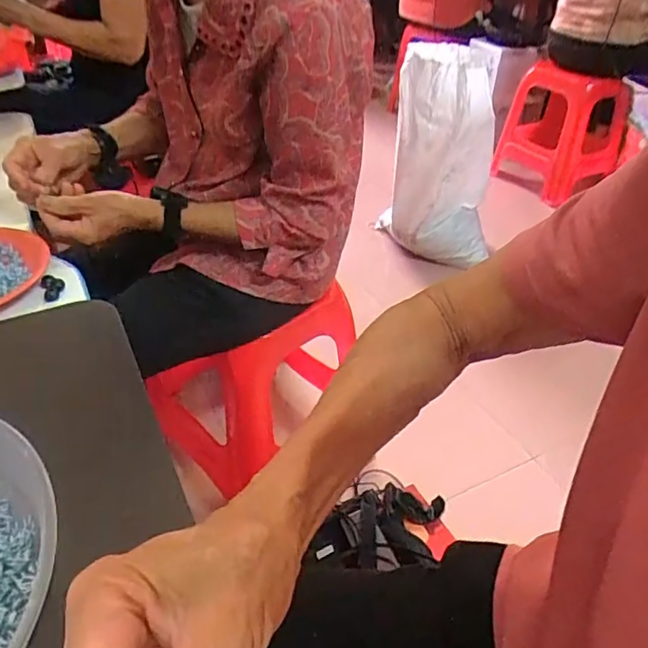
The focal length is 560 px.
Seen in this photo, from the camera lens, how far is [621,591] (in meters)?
0.280

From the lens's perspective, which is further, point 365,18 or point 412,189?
point 412,189

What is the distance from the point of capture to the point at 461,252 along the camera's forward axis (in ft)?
6.233

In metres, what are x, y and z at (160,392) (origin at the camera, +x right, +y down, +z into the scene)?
(-0.400, 0.167, 1.384)

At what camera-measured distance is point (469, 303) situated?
1.193 feet

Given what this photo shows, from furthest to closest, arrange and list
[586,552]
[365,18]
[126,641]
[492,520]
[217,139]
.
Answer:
[492,520] > [217,139] > [365,18] > [586,552] > [126,641]

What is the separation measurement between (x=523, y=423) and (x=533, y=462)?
9.1cm

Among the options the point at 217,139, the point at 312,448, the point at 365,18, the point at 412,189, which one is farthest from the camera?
the point at 412,189

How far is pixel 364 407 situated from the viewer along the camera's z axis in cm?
31.7

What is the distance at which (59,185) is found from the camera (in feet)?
2.503

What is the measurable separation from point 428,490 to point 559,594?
0.934 meters

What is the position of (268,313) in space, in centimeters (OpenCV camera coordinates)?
(-8.6, -1.6, 87.4)

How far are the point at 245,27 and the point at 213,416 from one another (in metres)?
0.988

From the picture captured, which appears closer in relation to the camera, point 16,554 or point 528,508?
point 16,554

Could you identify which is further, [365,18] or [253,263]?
[253,263]

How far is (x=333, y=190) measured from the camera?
732 mm

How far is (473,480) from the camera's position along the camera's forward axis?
1.278 m

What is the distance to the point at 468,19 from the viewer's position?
2313mm

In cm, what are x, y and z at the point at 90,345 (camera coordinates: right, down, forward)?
(-20.6, 1.9, 49.7)

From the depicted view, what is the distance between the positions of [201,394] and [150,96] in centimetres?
76.3

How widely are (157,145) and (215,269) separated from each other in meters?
0.249

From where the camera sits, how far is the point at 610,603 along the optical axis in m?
0.290

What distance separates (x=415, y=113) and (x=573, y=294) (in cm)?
140.4
